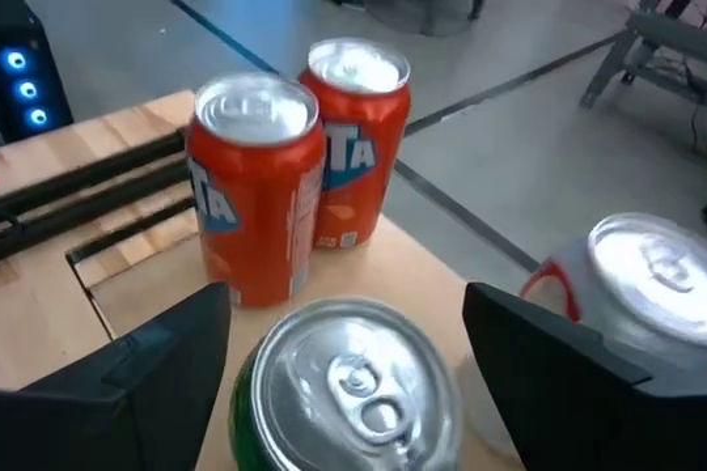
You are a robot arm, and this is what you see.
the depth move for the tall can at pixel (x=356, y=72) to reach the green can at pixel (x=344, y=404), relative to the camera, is closer
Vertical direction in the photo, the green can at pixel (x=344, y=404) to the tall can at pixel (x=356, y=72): up.
